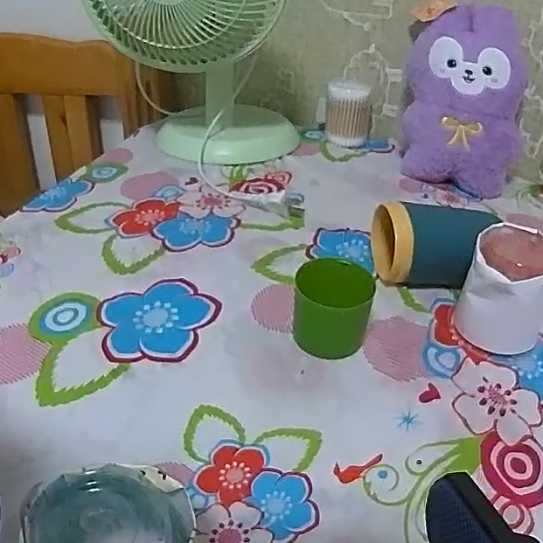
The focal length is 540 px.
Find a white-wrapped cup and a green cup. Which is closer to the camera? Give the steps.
White-wrapped cup: at (504, 300), depth ≈ 31.5 cm
Green cup: at (348, 284), depth ≈ 35.0 cm
Compare the depths: 31.5 < 35.0
Closer to the camera: white-wrapped cup
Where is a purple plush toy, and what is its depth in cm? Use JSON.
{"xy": [465, 66], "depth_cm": 47.8}
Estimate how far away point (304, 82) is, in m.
0.651
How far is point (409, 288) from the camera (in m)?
0.406
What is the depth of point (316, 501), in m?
0.266
